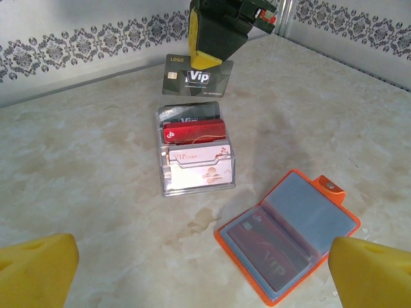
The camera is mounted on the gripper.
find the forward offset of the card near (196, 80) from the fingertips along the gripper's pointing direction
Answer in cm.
Approx. 26.1 centimeters

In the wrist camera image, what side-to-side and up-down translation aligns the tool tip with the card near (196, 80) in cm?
0.9 centimeters to the left, then 1.7 centimeters up

